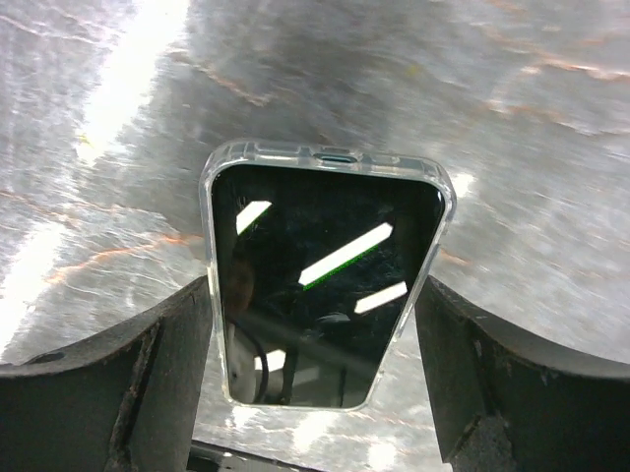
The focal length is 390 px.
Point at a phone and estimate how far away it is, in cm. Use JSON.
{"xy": [322, 235], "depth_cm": 12.0}
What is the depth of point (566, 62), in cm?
14.6
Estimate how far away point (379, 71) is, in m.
0.136
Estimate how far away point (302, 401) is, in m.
0.185
